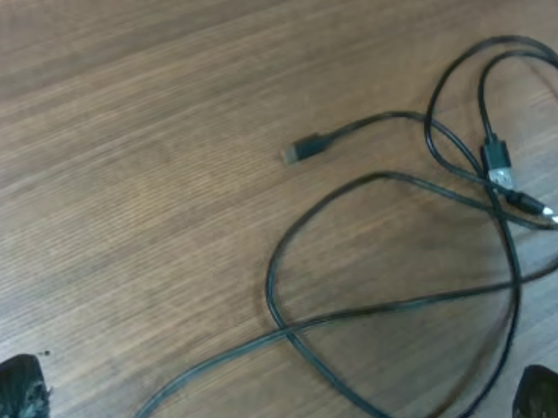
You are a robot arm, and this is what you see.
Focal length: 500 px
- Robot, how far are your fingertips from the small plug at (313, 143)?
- 19.2 cm
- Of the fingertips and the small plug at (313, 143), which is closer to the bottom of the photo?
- the fingertips
